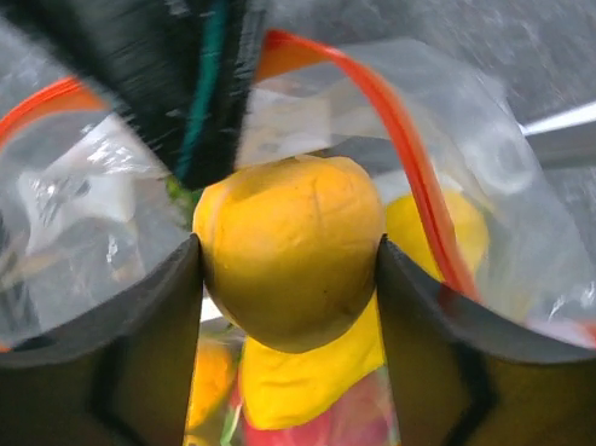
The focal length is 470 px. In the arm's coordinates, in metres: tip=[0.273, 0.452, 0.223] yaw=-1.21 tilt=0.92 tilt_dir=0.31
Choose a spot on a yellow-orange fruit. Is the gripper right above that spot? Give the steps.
Yellow-orange fruit: at (289, 244)
Going straight down, the gripper lands at: (291, 250)
Error right in the image ≈ -0.002 m
Error up in the image ≈ 0.004 m
Image right, in the arm's axes = (cos(yaw), sin(yaw)) = (cos(-1.21), sin(-1.21)) = (0.353, -0.936)
Image up, in the arm's axes = (-sin(yaw), cos(yaw)) = (0.936, 0.353)
Move = error right × image right + error up × image up = -0.002 × (0.353, -0.936) + 0.004 × (0.936, 0.353) = (0.003, 0.003) m
Goal = tip + move = (0.273, 0.452) + (0.003, 0.003) = (0.276, 0.455) m
Distance to move = √(0.003² + 0.003²) = 0.004 m
Lined up (within 0.02 m)? 0.004 < 0.02, so yes
